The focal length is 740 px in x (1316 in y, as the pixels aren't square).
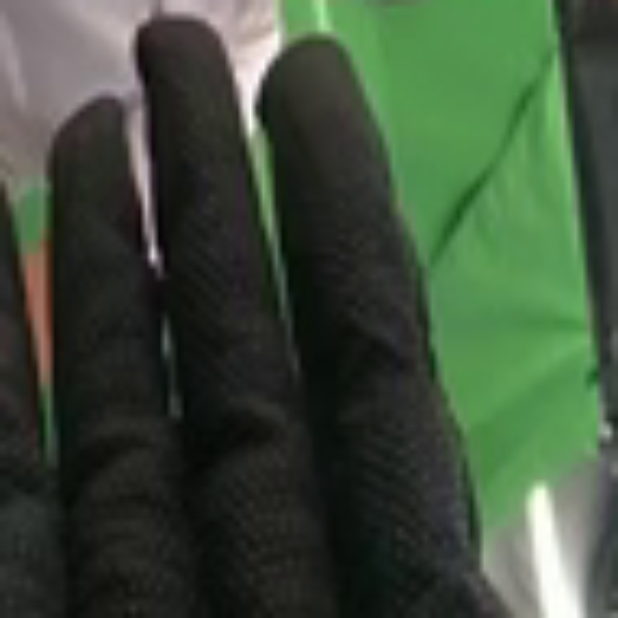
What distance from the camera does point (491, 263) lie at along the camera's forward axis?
1532 millimetres

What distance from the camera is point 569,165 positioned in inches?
60.97

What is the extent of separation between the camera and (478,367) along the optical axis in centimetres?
157.4

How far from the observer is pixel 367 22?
54.93 inches

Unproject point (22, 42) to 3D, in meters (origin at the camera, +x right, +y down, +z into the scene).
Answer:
(-0.281, -0.148, 0.686)

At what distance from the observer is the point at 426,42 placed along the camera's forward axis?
1.434m

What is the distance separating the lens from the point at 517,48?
4.879 feet

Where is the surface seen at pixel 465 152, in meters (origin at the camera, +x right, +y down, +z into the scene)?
(0.292, -0.169, 1.488)

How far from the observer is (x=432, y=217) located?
1.491 m

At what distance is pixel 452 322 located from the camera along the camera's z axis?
1.543 meters

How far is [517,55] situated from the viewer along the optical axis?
1.489 metres

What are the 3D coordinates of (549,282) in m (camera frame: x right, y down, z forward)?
(0.474, -0.029, 1.577)
